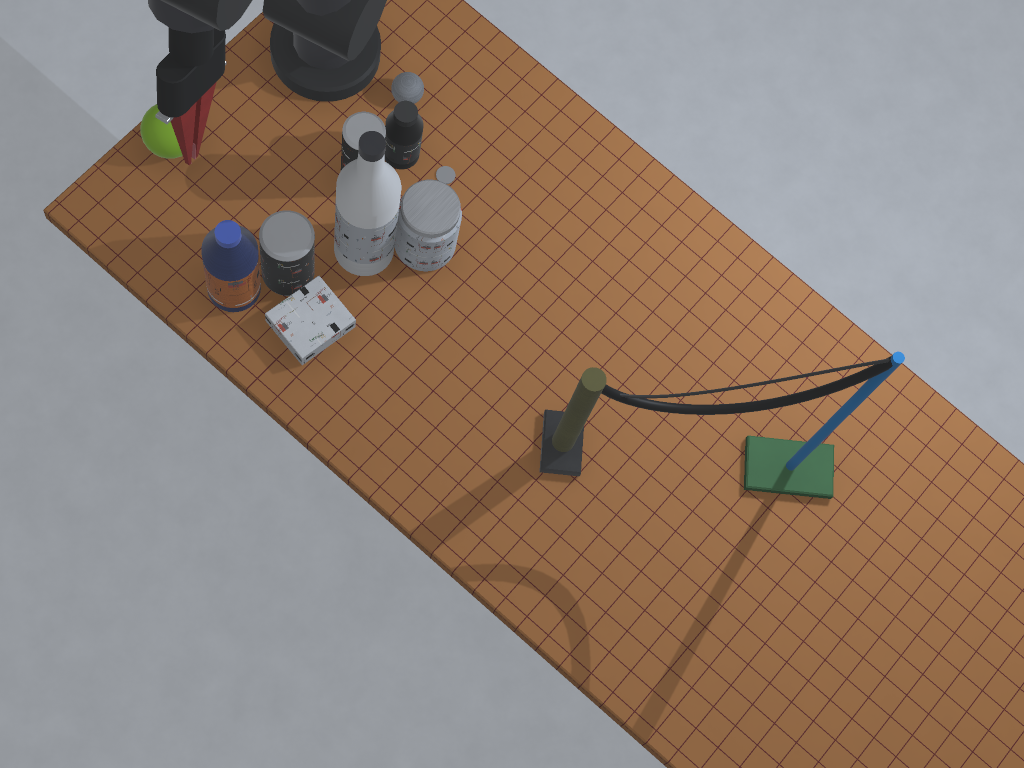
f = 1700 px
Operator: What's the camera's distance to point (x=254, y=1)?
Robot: The z-distance from the camera to point (x=254, y=1) is 3.08 m.
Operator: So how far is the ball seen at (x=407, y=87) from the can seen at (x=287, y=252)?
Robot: The can seen at (x=287, y=252) lies at a distance from the ball seen at (x=407, y=87) of about 0.32 m.
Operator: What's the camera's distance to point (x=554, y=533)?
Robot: The photo places point (x=554, y=533) at a depth of 2.08 m.
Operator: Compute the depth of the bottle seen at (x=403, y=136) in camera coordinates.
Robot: The bottle seen at (x=403, y=136) has a depth from the camera of 2.13 m.
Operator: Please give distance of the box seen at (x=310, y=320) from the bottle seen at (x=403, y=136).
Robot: The real-world distance between the box seen at (x=310, y=320) and the bottle seen at (x=403, y=136) is approximately 0.26 m.
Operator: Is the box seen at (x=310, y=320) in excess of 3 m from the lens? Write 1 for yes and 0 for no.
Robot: 0
